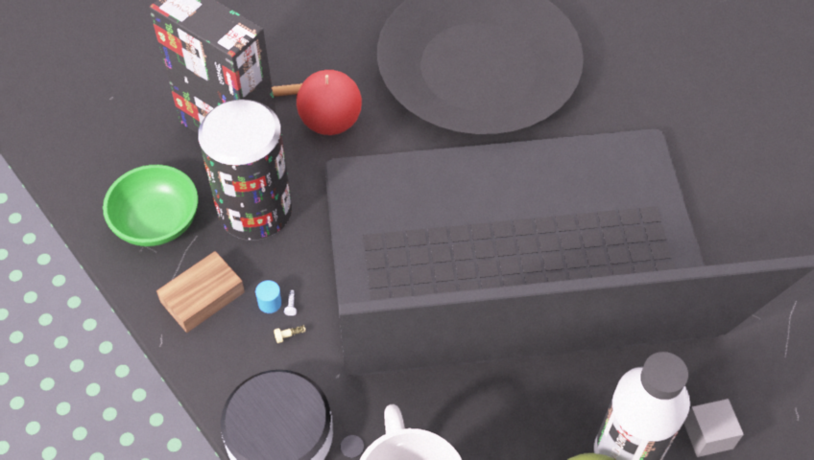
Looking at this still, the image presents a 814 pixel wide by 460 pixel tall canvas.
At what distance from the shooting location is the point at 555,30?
3.536ft

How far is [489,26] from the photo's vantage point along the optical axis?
1.097m

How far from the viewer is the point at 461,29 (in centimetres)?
109.4

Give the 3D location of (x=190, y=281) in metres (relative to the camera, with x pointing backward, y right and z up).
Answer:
(-0.918, -0.182, -0.043)

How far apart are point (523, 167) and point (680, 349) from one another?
0.216 m

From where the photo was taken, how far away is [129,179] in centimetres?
97.1

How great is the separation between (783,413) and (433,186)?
352 mm

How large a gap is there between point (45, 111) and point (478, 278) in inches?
17.63

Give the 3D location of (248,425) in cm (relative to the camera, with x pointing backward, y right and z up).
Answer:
(-83.3, -12.1, -14.9)

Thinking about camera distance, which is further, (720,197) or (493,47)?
(493,47)

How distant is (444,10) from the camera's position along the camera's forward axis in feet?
3.604

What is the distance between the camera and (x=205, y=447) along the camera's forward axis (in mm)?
1793

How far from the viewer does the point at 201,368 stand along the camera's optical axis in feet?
2.940

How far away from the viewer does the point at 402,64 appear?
1.059m

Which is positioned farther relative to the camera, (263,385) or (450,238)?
(450,238)

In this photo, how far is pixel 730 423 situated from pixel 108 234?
549 mm

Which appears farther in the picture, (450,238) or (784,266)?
(450,238)
